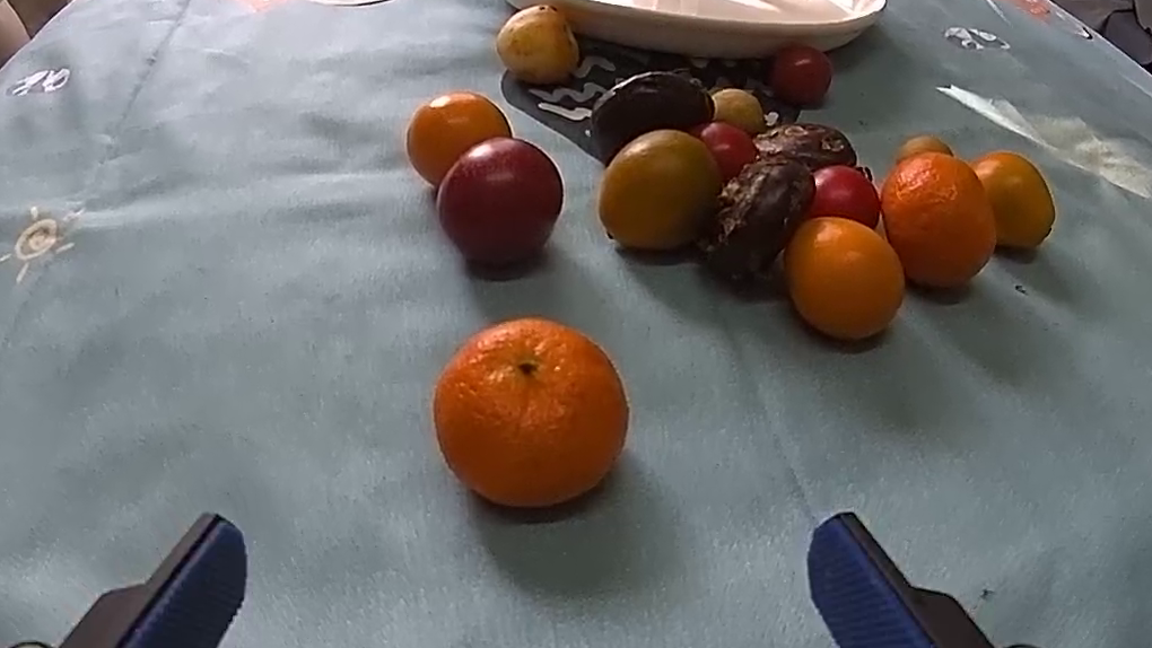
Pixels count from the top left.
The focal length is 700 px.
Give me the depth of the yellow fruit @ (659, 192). It's 20.9cm away.
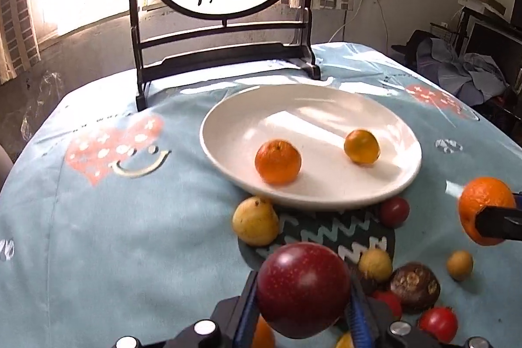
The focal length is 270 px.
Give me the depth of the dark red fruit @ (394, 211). It's 23.6cm away.
